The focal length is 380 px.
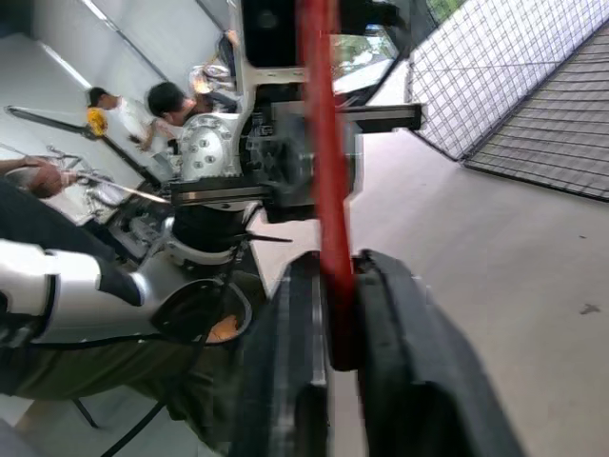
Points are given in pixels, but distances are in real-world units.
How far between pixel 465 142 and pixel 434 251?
12.8cm

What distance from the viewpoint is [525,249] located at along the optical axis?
250 mm

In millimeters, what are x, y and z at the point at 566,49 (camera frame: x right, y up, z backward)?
(255, 171, -357)

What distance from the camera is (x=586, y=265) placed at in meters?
0.22

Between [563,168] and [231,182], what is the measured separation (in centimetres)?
24.3

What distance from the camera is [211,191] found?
17.1 centimetres

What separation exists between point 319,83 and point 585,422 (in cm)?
19.3

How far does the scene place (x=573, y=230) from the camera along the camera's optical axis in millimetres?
236

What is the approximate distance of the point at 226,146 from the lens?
0.27 metres

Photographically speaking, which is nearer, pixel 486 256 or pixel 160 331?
pixel 486 256

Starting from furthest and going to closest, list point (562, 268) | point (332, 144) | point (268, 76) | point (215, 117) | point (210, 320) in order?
point (210, 320)
point (215, 117)
point (562, 268)
point (268, 76)
point (332, 144)

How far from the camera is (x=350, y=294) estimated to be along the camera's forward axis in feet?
0.26

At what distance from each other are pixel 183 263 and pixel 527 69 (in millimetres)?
379

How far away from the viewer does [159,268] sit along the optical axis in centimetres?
32.1

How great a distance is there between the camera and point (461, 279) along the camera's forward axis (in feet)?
0.88

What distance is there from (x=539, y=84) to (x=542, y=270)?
216 millimetres

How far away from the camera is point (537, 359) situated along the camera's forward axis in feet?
0.66

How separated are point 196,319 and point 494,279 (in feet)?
0.82

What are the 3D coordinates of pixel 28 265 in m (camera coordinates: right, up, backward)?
(-0.185, -0.025, -0.254)

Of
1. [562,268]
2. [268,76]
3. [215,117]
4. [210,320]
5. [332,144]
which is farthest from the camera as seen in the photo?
[210,320]

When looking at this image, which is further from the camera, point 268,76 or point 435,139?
point 435,139

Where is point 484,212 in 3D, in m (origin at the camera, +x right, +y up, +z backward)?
(0.146, 0.012, -0.297)

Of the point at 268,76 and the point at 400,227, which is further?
the point at 400,227
